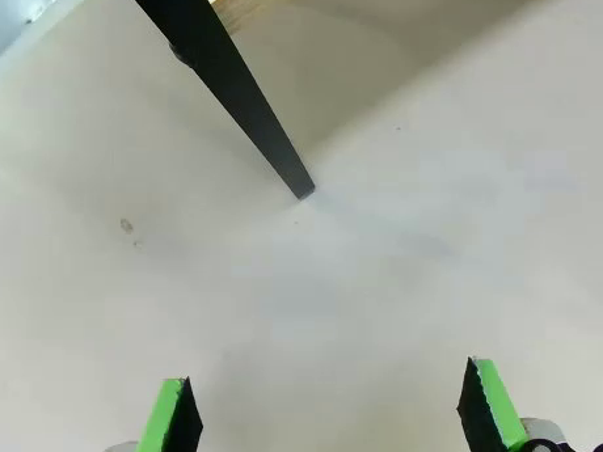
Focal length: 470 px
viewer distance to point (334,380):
22.5 centimeters
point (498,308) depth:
22.0 centimeters
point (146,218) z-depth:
24.7 centimeters
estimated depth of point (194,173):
24.7 centimeters
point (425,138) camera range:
23.5 centimeters
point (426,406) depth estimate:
21.8 centimeters
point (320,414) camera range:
22.4 centimeters
